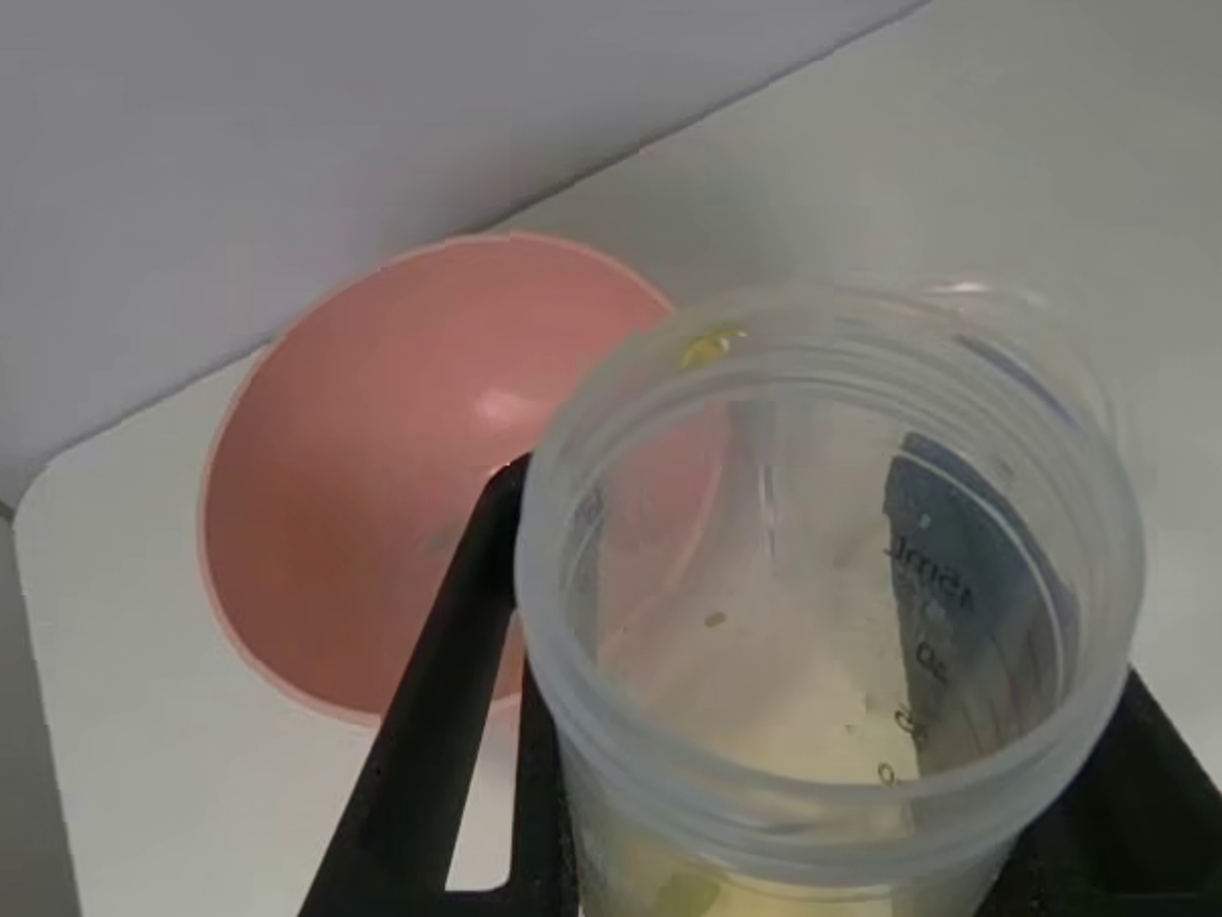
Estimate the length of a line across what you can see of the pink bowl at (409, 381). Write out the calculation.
Actual size ≈ 14.3 cm
Edge pixels: (240, 648), (536, 235)
Apparent size = sqrt((536 - 240)^2 + (648 - 235)^2) = 508 px
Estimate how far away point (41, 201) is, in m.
0.397
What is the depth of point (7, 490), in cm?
49.4
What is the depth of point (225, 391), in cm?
48.2
